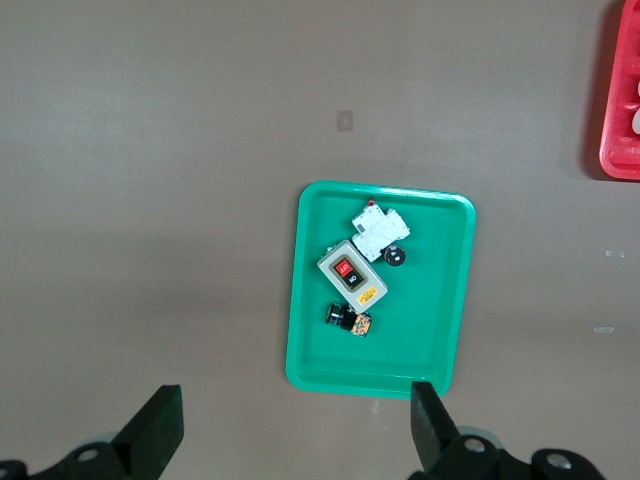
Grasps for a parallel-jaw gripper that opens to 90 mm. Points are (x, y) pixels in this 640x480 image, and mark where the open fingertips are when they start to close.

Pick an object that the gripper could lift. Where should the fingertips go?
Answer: [[332, 288], [372, 256]]

